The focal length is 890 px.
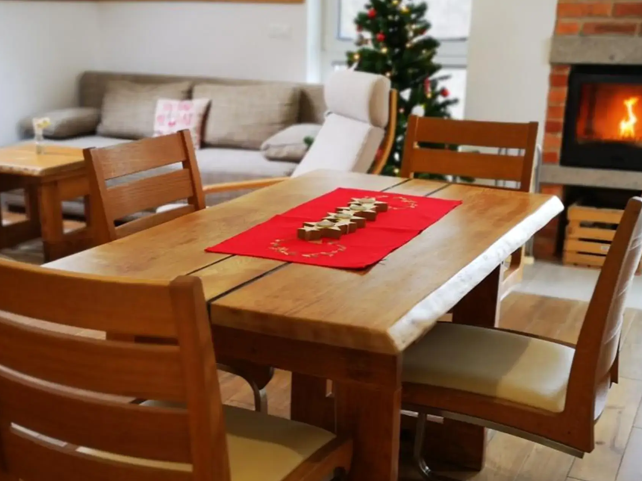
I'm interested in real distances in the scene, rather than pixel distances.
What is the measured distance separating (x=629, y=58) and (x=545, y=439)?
2.99m

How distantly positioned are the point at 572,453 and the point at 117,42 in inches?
208

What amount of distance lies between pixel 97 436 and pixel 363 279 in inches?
25.6

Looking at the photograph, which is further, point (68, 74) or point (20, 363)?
point (68, 74)

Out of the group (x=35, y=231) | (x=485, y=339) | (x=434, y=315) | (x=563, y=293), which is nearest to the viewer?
(x=434, y=315)

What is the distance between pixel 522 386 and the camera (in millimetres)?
1886

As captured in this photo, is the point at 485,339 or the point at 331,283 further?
the point at 485,339

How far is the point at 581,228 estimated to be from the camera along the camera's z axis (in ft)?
15.0

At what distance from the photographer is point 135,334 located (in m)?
1.16

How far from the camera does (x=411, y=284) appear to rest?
170 cm

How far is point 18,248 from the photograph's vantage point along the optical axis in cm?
475

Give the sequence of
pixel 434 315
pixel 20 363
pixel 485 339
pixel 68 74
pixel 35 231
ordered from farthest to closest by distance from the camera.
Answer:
pixel 68 74, pixel 35 231, pixel 485 339, pixel 434 315, pixel 20 363

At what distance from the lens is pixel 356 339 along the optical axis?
4.79 ft

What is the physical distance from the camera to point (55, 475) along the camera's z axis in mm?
1345

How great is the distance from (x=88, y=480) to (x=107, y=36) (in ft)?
18.1

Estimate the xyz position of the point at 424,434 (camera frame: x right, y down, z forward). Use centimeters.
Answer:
(28, 54, 243)

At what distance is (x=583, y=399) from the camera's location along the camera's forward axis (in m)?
1.75

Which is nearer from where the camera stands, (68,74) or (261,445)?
(261,445)

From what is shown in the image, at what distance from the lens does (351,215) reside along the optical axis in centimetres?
217

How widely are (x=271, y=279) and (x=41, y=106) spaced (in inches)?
184

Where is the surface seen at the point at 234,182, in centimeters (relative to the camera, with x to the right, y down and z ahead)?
(-40, -26, 409)

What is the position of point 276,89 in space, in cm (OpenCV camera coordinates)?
(-27, -91, 543)

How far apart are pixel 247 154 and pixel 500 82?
4.96 feet
